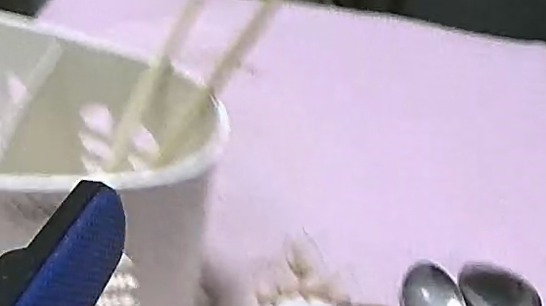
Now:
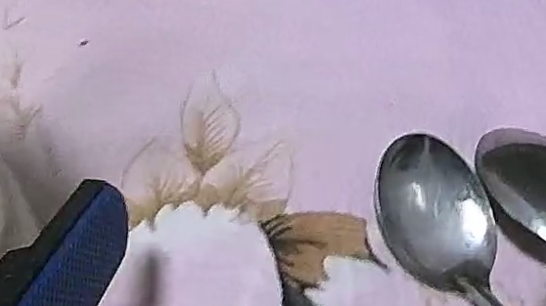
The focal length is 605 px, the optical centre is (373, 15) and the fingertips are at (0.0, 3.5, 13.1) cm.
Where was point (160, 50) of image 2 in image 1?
[264, 203]
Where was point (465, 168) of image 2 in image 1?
[451, 283]
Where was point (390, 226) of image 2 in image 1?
out of view
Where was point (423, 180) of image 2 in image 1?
[427, 288]
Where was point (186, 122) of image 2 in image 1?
[287, 250]
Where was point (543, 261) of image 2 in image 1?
out of view
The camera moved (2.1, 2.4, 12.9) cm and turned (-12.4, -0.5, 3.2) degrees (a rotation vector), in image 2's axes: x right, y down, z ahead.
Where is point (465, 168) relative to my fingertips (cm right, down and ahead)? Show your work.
Match in image 1: (451, 283)
Lens distortion: too large to triangulate
Depth: about 16.8 cm
Right of the camera: about 2.6 cm
Down from the camera: about 4.4 cm
From the fingertips = (right, down, depth) - fingertips = (2.6, 4.4, 16.8) - (0.0, 3.5, 13.1) = (2.6, 0.9, 3.7) cm
Between the fingers? no
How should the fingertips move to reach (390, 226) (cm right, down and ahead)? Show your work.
Match in image 1: out of view, so can't triangulate
Depth: about 15.4 cm
Right of the camera: about 0.5 cm
Down from the camera: about 5.6 cm
From the fingertips = (right, down, depth) - fingertips = (0.5, 5.6, 15.4) - (0.0, 3.5, 13.1) = (0.5, 2.1, 2.3) cm
Between the fingers? no
